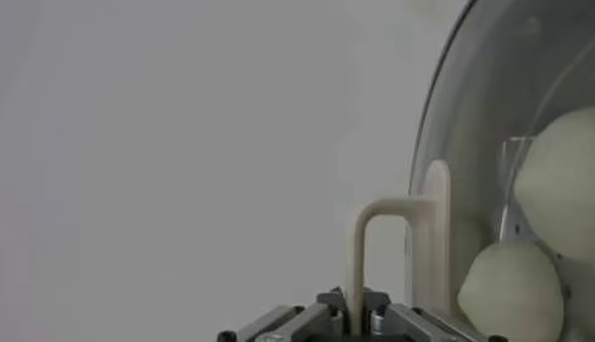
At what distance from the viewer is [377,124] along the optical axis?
0.53 meters

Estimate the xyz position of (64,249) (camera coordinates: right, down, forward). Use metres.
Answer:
(-0.279, 0.096, 0.515)

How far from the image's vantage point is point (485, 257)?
27.6 centimetres

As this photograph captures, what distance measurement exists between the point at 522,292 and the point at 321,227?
11.52 inches

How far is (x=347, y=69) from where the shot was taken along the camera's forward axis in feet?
1.76

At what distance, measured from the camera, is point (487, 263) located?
269mm

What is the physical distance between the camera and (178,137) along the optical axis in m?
0.53

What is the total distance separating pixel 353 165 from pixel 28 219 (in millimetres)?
399

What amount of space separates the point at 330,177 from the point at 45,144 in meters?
0.35

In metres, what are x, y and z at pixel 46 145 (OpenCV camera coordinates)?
(-0.302, -0.029, 0.528)

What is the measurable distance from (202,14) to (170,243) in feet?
0.95

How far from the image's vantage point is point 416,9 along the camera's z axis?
1.793 feet

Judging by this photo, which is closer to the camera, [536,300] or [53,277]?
[536,300]

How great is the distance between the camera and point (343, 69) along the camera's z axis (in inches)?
21.14

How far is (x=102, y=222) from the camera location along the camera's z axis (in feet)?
1.70

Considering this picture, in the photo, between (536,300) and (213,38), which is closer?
(536,300)

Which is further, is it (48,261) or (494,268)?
(48,261)
